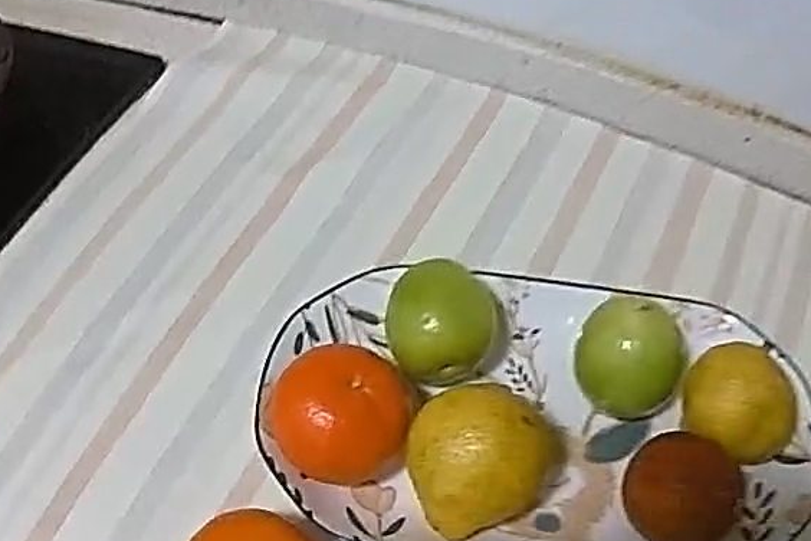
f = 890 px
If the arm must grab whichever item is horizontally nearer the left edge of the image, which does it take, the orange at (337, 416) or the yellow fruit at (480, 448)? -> the orange
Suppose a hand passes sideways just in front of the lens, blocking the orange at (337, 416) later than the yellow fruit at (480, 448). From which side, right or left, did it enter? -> right
